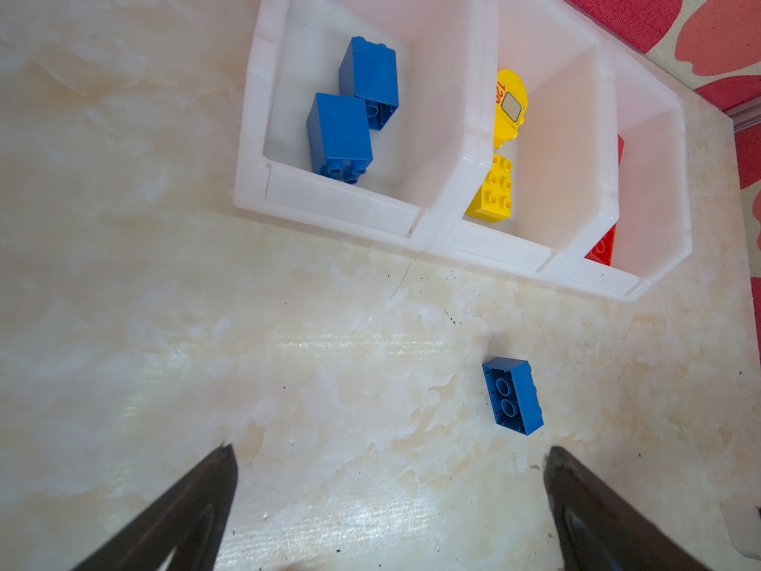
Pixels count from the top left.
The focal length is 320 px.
If you packed items into a bag while scanning the picture left to right, would the yellow lego seen at (512, 105) go in after the blue brick seen at (337, 120)?
yes
If you cut out the yellow lego seen at (512, 105) and the blue lego seen at (369, 62) and pasted them in a row keeping their left-to-right order, which would be leftmost, the yellow lego seen at (512, 105) or the blue lego seen at (369, 62)?
the blue lego
